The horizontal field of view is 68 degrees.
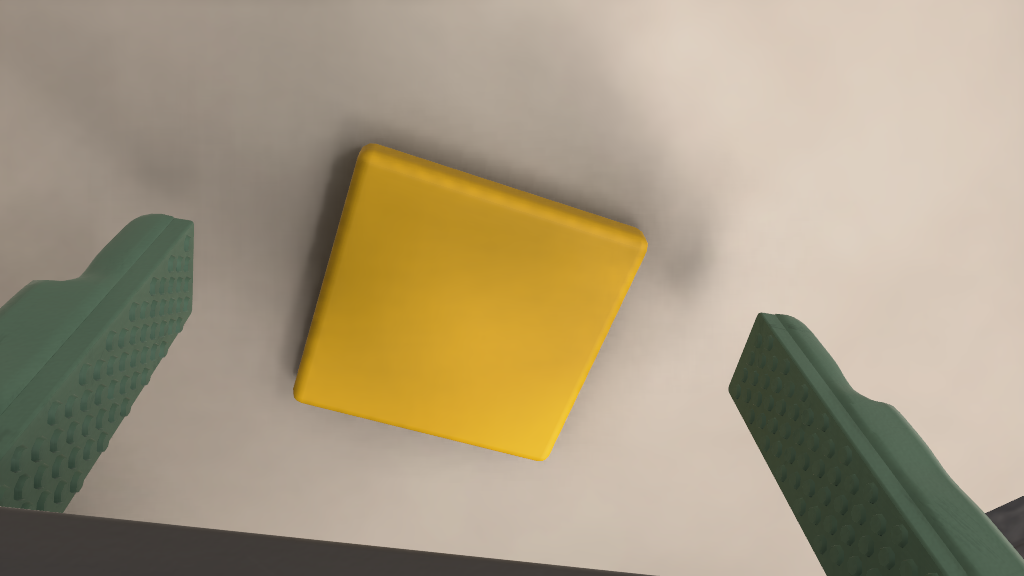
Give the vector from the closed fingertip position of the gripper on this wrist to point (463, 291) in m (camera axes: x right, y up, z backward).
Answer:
(-0.006, 0.004, -0.028)

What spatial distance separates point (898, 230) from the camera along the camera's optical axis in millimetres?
190

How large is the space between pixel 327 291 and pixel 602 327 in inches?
2.61

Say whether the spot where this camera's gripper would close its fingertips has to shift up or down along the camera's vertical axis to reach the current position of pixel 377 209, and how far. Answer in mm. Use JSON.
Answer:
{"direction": "up", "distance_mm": 22}

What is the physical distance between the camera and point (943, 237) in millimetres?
192

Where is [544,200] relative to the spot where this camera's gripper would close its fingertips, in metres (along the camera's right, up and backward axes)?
(0.013, 0.025, -0.024)

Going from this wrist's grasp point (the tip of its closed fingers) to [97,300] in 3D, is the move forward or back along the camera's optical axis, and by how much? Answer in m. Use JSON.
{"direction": "back", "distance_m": 0.043}

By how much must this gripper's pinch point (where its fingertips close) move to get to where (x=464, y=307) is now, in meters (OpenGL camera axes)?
(-0.005, 0.000, -0.030)

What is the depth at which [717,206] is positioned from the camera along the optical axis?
0.184 m

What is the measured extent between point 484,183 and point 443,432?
0.068 meters

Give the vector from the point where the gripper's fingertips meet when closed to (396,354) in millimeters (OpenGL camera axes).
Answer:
(-22, -12, -34)

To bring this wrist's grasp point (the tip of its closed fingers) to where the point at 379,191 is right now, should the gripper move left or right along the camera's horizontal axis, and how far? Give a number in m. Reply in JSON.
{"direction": "left", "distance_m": 0.023}

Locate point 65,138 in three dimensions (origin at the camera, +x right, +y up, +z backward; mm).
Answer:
(-98, 33, -168)

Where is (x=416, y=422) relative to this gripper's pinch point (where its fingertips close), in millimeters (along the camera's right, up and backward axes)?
(-19, -30, -44)

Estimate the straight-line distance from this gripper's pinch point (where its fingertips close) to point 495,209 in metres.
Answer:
0.029

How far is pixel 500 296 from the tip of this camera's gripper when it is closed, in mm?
29

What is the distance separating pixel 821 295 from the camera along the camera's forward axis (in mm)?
198

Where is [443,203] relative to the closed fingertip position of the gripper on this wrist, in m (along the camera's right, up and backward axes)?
(-0.009, 0.023, -0.017)

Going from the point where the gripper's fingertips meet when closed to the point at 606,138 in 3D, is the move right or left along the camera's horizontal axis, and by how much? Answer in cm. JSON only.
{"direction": "right", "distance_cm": 2.8}

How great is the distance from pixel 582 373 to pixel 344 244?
67 mm
